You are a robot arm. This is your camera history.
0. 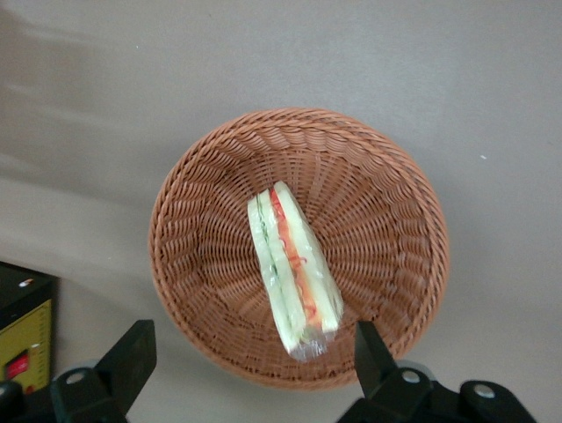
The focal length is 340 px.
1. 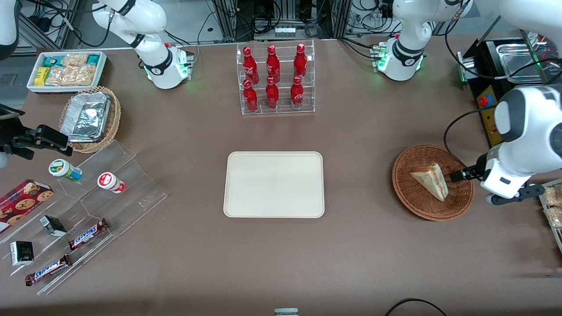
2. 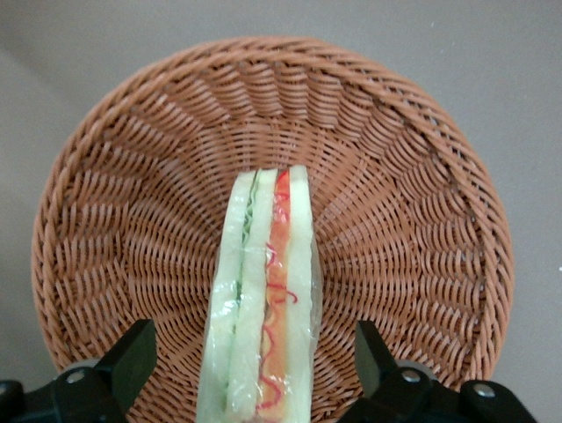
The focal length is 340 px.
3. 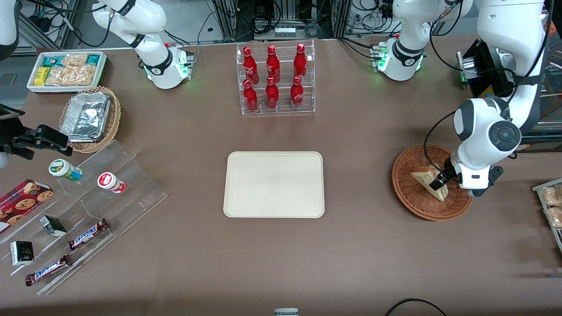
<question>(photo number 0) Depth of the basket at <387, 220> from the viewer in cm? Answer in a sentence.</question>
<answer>It's 35.2 cm away.</answer>
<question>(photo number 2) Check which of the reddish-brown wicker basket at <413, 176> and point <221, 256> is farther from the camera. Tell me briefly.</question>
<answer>The reddish-brown wicker basket at <413, 176>, I'd say.</answer>
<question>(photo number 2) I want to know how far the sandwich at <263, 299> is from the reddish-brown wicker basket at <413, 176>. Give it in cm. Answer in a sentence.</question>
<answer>They're about 12.4 cm apart.</answer>
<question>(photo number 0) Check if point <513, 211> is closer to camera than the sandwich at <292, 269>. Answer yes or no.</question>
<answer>no</answer>
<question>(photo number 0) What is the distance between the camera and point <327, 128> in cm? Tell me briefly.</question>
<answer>29.2 cm, roughly.</answer>
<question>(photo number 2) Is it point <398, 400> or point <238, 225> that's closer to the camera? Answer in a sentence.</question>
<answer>I'd say point <398, 400>.</answer>
